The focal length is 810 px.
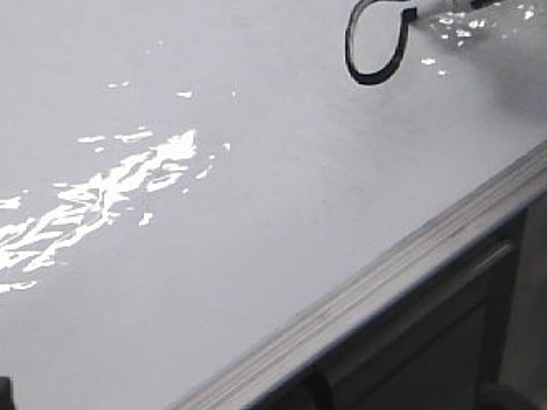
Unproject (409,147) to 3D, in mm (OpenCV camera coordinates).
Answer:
(59, -25, 355)

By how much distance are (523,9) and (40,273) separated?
0.805 feet

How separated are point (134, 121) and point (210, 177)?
0.037 metres

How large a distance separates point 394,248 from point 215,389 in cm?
9.8

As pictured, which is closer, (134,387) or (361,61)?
(134,387)

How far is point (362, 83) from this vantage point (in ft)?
1.135

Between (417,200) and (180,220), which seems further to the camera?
(417,200)

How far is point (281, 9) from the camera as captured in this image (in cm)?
33.0

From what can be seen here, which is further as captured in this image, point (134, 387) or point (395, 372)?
point (395, 372)

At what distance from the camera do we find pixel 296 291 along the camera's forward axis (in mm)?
333

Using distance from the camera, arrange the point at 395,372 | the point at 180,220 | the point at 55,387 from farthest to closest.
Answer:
the point at 395,372, the point at 180,220, the point at 55,387

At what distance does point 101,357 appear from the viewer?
298 mm

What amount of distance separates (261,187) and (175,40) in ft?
0.219

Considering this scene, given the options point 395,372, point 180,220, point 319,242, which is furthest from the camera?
point 395,372

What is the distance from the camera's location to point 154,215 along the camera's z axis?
307mm

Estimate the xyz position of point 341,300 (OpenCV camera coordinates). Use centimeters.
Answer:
(2.8, 4.0, 34.0)

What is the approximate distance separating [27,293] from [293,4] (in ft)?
0.508

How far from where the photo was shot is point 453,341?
535mm

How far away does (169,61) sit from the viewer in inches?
12.21

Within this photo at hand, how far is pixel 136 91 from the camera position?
0.999ft

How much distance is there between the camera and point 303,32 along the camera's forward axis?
1.097 feet

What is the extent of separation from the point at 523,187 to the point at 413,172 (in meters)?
0.056

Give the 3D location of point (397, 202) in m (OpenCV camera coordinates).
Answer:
(0.053, -0.001, 0.352)
